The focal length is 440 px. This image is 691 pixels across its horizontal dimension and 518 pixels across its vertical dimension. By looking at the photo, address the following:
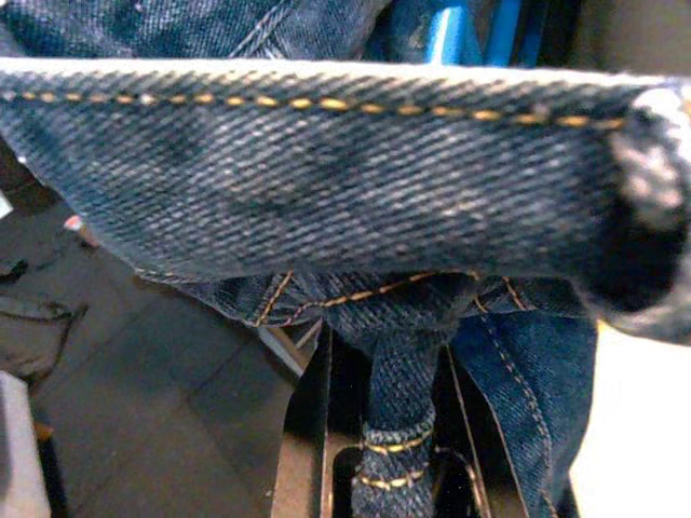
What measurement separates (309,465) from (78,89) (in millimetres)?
58

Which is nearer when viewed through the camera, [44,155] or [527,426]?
[44,155]

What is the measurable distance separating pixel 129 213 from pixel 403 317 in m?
0.040

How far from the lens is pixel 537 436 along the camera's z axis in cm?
11.2

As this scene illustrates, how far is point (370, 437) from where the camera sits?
0.062m

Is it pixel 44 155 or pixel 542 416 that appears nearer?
pixel 44 155

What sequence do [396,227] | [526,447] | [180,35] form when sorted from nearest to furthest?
[396,227]
[180,35]
[526,447]

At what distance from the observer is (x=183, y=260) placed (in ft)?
0.206

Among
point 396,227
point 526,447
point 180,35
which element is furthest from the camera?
point 526,447

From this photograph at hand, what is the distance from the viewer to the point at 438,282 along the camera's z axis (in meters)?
0.060

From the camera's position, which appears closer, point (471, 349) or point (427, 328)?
point (427, 328)

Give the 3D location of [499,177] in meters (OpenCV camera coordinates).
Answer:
(0.018, -0.010, 0.053)

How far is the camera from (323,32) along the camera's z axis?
0.275 feet

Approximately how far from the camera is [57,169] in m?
0.059

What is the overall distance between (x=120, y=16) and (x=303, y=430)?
73mm

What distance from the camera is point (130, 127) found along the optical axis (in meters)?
0.056

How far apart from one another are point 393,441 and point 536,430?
0.069 m

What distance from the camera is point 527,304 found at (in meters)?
0.085

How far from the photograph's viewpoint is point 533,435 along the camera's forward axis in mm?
112

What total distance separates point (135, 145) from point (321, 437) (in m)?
0.048

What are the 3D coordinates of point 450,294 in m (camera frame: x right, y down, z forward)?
(0.014, 0.005, 0.060)

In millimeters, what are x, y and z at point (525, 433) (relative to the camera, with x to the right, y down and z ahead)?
(44, 45, 111)
